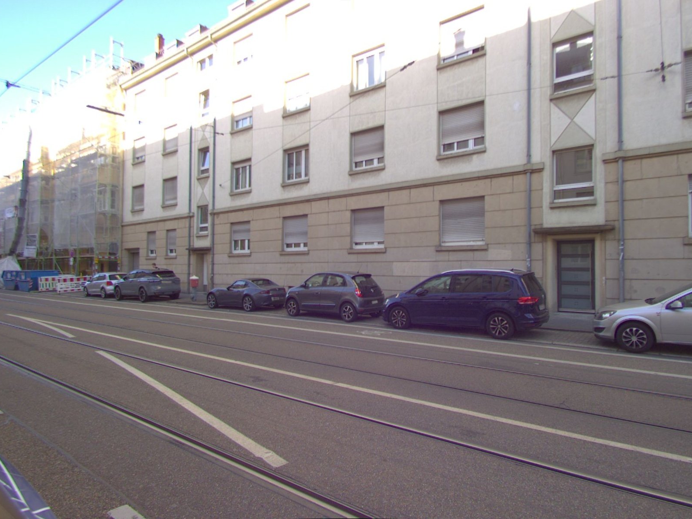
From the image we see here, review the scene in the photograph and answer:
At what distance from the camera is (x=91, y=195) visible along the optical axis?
1190 inches

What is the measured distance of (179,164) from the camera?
2683 cm

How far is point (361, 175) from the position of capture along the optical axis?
17.9m

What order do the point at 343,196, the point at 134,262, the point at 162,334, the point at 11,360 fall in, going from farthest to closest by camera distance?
1. the point at 134,262
2. the point at 343,196
3. the point at 162,334
4. the point at 11,360

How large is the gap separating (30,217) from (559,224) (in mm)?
42736

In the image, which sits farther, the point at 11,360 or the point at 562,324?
the point at 562,324

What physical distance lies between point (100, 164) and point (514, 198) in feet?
92.1

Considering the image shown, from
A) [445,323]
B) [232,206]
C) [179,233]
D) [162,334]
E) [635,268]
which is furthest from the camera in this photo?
[179,233]

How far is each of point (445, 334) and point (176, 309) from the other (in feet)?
40.0

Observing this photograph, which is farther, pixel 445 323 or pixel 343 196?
pixel 343 196

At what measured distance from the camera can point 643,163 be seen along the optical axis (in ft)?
38.8

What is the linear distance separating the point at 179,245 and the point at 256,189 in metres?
7.56

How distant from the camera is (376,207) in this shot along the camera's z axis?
57.2 ft

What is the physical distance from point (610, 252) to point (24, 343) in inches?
574

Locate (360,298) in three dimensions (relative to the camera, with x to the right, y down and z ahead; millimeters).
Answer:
(465, 1164, 13350)

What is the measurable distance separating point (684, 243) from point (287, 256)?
14.8 m

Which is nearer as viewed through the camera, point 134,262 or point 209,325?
point 209,325

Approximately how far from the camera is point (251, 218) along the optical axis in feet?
73.3

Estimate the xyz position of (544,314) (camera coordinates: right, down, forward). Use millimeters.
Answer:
(4797, 1289, 10381)

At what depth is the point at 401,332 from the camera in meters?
11.1

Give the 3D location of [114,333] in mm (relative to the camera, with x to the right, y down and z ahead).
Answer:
(-5490, 1699, 10268)

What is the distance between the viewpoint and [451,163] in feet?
50.4

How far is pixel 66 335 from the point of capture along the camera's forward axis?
9.83 metres
